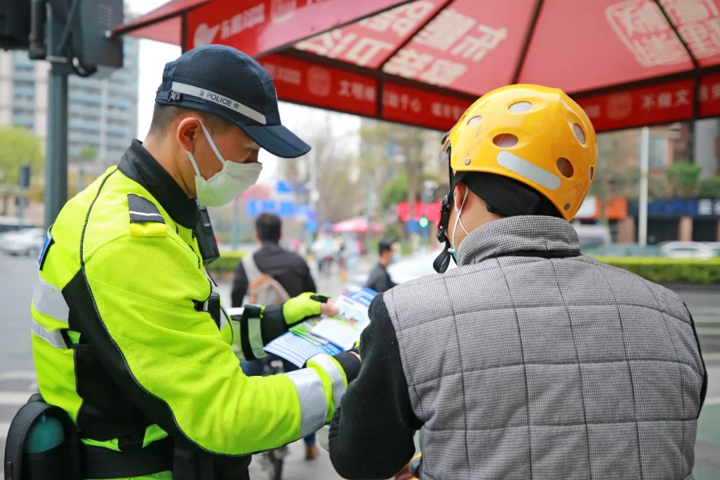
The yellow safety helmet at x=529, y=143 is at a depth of 1.6 m.
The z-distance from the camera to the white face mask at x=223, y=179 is 1.9 m.
